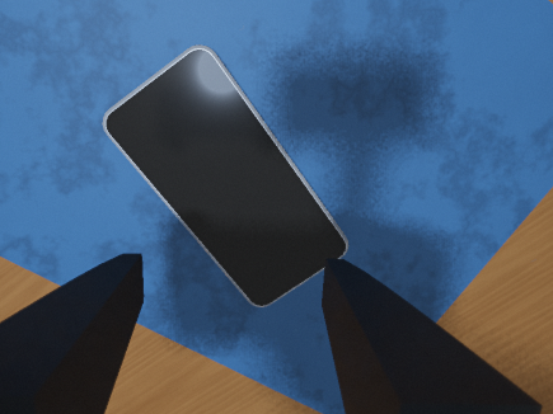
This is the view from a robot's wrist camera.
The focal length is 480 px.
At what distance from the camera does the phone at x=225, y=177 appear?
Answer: 25.4 centimetres
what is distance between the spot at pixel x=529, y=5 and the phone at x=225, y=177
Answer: 17.9 centimetres
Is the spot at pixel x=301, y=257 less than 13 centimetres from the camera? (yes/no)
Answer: no
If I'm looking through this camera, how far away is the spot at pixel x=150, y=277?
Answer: 27.8 centimetres
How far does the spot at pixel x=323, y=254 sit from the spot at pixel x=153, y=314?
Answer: 10.8 centimetres
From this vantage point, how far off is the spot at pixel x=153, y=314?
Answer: 28.7 centimetres
